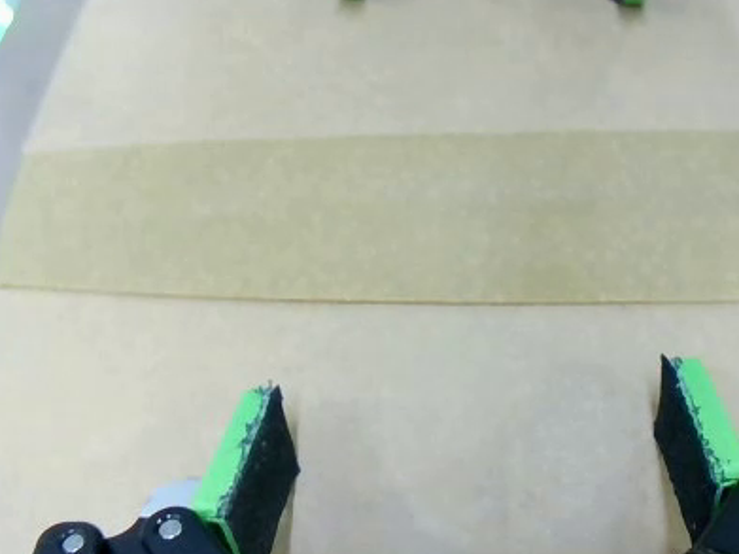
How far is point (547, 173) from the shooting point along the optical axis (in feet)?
0.58

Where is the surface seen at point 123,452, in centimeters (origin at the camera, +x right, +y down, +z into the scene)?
(-5.8, 4.1, 15.1)

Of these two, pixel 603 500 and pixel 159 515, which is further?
pixel 603 500

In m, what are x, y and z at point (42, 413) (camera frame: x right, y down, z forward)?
(-0.083, 0.035, 0.159)

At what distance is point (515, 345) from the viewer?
158 mm

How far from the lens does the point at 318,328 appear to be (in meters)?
0.17

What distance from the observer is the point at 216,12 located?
0.714ft

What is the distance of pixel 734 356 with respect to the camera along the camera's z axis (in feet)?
0.48

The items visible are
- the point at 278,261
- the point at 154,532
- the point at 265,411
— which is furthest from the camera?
the point at 278,261

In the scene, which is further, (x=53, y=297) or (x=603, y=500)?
(x=53, y=297)

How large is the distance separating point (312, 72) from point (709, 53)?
124 mm

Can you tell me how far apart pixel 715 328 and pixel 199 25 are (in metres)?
0.18

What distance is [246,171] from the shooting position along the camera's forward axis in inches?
7.53

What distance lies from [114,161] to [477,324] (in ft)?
0.38

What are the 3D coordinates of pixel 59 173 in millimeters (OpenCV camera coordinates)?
(-95, -30, 194)

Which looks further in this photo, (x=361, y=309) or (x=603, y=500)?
(x=361, y=309)

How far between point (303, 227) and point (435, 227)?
3.5 cm

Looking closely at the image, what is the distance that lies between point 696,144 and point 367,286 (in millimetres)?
99

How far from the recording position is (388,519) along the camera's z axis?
13.9cm

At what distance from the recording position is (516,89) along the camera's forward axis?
0.627 feet

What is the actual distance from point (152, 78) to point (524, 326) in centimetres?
13.8

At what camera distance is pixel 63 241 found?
0.607 ft

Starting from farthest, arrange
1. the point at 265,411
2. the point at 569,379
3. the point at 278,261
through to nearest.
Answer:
the point at 278,261, the point at 569,379, the point at 265,411
